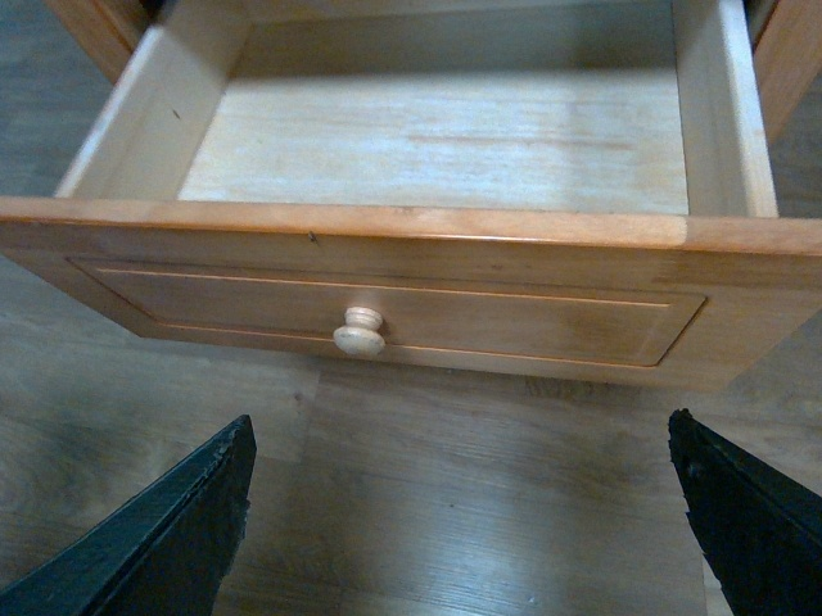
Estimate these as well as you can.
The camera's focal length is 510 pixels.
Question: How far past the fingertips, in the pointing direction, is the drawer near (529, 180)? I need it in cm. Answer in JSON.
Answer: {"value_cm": 23.6}

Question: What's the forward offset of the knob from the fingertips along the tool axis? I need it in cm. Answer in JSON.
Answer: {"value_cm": 12.3}

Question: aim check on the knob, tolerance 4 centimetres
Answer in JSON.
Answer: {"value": false}

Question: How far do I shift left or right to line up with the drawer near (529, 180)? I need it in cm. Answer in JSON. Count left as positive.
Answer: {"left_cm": -6.3}

